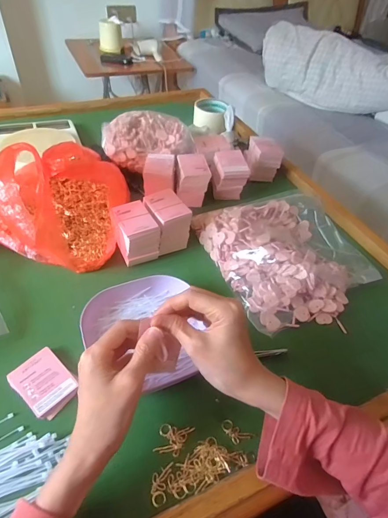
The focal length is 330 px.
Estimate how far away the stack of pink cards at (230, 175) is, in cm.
61.2
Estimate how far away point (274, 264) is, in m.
0.481
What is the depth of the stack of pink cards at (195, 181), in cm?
59.4
